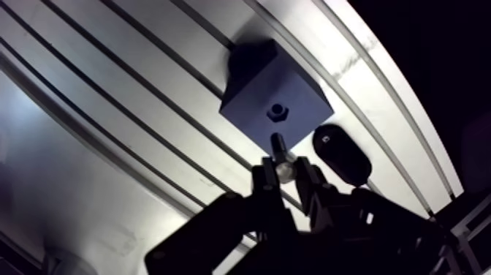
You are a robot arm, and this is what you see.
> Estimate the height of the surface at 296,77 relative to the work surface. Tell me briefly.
Relative to the work surface, the height of the surface at 296,77 is 7.1 cm.
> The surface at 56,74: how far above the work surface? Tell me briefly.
The surface at 56,74 is 0.0 cm above the work surface.
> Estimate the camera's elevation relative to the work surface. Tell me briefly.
The camera is 29.7 cm above the work surface.
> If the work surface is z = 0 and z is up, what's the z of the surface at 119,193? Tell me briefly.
The surface at 119,193 is 0.0 cm above the work surface.
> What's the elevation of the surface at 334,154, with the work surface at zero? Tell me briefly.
Relative to the work surface, the height of the surface at 334,154 is 2.1 cm.
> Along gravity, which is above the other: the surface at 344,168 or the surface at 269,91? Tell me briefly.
The one that's higher is the surface at 269,91.
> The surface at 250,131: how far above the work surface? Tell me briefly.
Relative to the work surface, the height of the surface at 250,131 is 7.0 cm.
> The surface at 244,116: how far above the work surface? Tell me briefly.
Relative to the work surface, the height of the surface at 244,116 is 7.0 cm.
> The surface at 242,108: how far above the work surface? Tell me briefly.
Relative to the work surface, the height of the surface at 242,108 is 7.0 cm.
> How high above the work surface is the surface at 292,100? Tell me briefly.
The surface at 292,100 is 7.1 cm above the work surface.
